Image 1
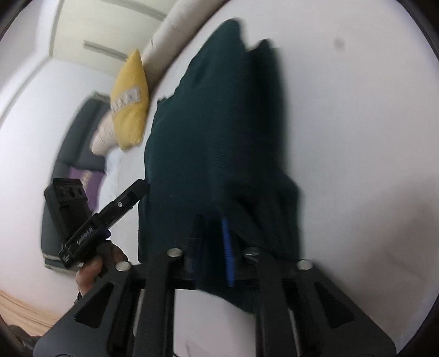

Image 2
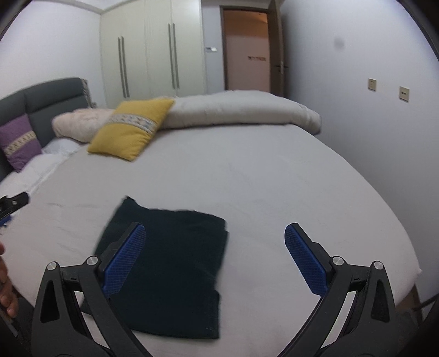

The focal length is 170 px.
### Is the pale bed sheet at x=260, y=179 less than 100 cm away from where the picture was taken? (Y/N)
Y.

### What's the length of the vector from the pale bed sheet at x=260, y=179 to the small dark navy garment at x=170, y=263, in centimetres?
40.3

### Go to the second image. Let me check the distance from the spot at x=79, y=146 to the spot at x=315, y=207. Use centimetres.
147.1

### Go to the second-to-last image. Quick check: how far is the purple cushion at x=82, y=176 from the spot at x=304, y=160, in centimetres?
173.7

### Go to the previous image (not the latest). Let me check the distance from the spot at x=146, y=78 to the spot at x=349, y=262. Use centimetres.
86.7

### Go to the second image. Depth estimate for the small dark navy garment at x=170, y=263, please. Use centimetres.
28.4

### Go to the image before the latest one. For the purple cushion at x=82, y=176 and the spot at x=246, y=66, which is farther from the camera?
purple cushion at x=82, y=176

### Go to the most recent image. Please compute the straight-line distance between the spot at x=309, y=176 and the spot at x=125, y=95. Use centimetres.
258.3

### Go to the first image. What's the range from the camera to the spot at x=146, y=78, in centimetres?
64.0

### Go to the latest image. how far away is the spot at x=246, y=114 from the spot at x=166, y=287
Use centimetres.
96.6

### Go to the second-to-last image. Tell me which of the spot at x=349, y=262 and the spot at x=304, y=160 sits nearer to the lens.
spot at x=349, y=262

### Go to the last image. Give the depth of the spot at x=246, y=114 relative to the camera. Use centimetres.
96.8

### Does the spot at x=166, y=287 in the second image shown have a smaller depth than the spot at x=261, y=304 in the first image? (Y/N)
N.

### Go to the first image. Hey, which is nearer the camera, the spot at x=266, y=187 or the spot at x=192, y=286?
spot at x=192, y=286

